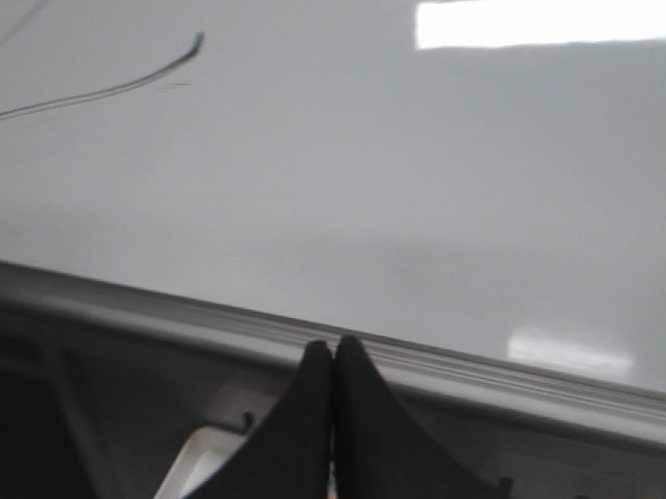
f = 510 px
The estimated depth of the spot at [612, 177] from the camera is 20 cm.
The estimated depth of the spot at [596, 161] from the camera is 20 cm.
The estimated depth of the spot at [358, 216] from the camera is 22 cm.
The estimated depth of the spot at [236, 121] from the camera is 24 cm.
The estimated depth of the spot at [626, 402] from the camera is 18 cm.
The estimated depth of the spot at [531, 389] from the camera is 19 cm.
